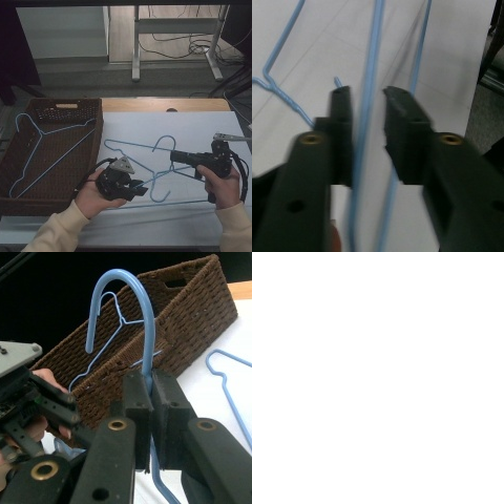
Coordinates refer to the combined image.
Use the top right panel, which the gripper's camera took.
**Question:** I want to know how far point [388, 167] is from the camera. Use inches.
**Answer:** 8.7 in

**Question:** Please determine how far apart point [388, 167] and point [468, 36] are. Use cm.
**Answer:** 24.0 cm

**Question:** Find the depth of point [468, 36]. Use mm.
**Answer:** 342 mm

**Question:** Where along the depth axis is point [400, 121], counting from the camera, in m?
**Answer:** 0.092 m

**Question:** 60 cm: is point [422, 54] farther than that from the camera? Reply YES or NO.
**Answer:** NO

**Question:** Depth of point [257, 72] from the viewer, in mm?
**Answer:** 218 mm

